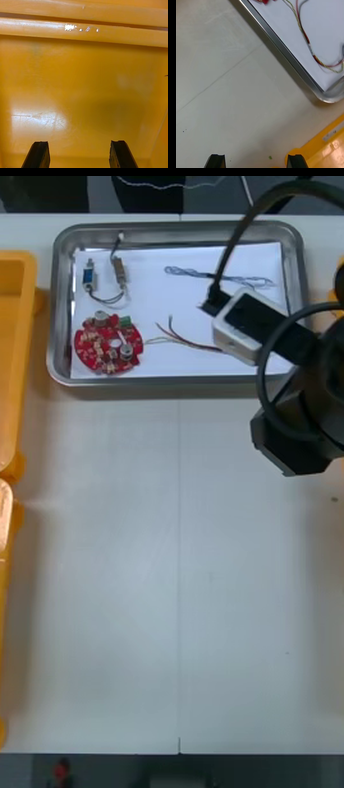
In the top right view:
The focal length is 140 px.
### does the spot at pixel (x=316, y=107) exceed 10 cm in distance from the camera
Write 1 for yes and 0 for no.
1

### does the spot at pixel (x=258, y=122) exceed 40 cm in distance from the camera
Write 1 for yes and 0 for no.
0

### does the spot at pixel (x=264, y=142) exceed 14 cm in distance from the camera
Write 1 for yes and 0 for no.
1

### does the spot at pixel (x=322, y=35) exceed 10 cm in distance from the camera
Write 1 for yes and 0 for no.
1

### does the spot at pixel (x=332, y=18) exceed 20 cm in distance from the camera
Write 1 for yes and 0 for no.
1

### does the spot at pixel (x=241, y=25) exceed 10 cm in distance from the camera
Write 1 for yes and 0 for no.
1

